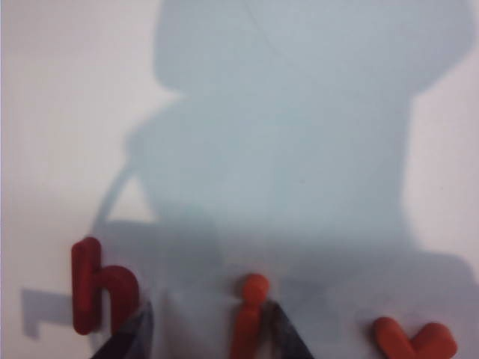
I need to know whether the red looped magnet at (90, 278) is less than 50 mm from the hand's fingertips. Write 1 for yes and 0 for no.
1
